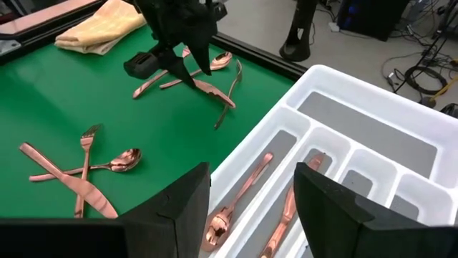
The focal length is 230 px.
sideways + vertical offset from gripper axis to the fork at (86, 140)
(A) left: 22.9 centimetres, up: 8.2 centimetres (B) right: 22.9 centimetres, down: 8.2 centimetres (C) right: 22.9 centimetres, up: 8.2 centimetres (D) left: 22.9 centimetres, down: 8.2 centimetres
D
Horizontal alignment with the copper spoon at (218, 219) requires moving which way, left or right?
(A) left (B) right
A
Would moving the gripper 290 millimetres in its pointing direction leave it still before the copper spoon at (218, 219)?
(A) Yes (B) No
B
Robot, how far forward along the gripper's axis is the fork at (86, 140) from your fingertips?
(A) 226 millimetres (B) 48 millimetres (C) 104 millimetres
A
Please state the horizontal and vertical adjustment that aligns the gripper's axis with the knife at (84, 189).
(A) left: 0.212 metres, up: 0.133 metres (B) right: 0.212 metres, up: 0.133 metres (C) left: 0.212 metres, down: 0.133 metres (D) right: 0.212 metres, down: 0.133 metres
C
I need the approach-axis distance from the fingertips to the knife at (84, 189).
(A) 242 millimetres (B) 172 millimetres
B
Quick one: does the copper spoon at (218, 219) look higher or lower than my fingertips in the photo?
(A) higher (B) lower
B
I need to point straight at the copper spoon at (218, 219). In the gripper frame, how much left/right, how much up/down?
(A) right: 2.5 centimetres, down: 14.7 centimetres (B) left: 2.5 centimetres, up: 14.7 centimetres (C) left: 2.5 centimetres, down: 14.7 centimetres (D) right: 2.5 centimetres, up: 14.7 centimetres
C
